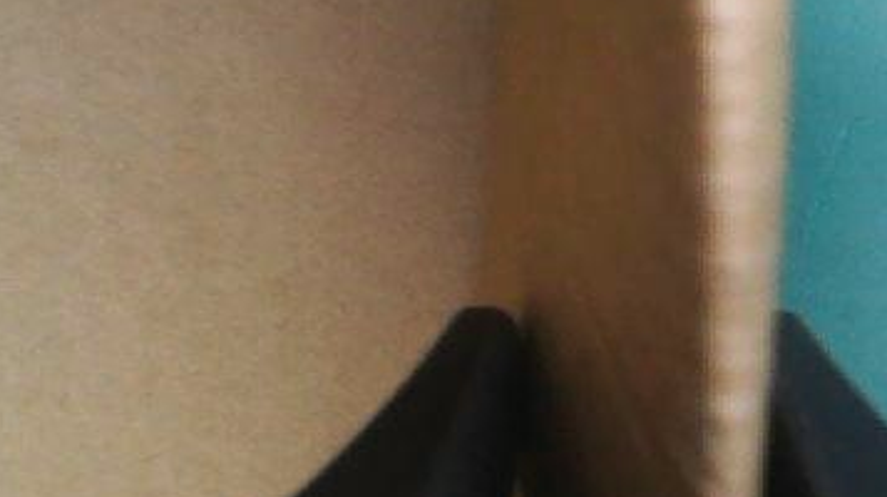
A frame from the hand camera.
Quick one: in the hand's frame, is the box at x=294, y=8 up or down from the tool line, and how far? up 2.7 cm
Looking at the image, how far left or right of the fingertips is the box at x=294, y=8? left 4.1 cm
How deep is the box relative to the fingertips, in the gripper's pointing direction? 4.4 cm
